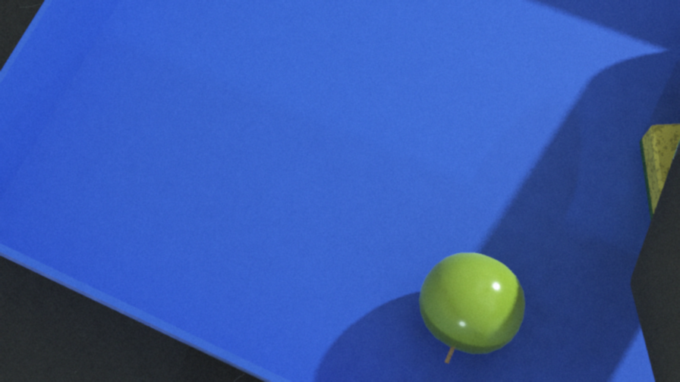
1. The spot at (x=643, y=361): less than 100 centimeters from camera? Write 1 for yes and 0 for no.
1
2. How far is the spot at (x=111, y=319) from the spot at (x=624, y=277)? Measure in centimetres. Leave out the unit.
33.2
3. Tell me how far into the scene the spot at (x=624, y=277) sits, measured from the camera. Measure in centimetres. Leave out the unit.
54.7
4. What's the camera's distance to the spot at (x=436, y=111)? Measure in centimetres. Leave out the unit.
58.8
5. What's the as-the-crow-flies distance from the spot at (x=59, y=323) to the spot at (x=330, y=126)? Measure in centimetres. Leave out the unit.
22.2
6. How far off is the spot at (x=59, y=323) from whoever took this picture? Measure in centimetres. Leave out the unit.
56.0
